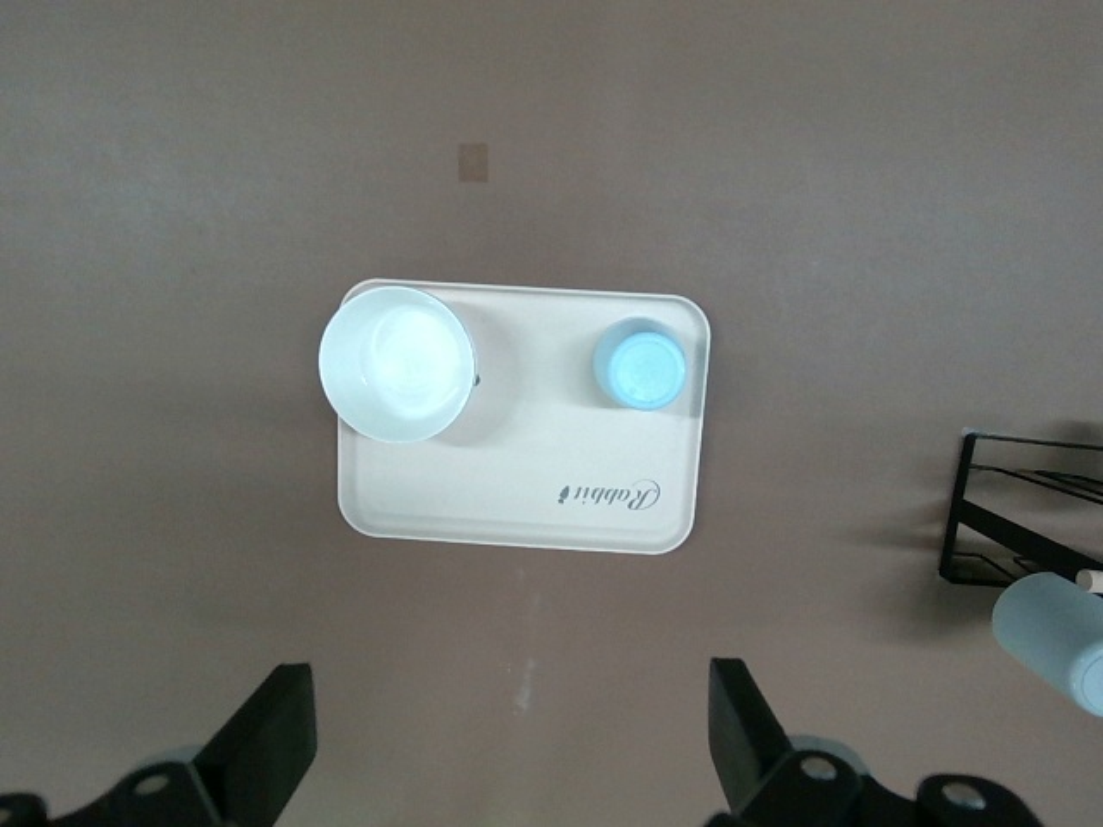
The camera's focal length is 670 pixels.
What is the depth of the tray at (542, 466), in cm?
58.1
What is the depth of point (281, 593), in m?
0.606
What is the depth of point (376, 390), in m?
0.550
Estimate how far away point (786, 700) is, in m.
0.607
